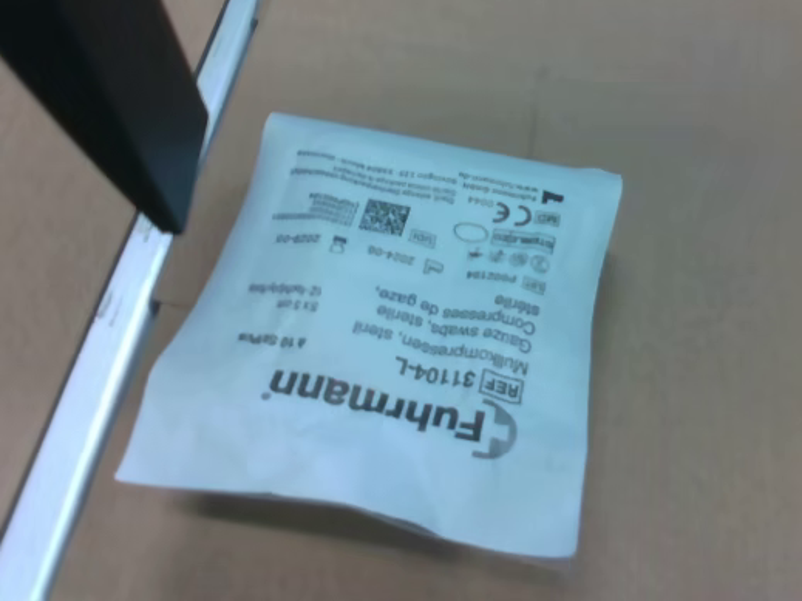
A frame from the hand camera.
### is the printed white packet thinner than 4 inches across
Yes.

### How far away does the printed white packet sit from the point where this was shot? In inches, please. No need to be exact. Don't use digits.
Six inches.

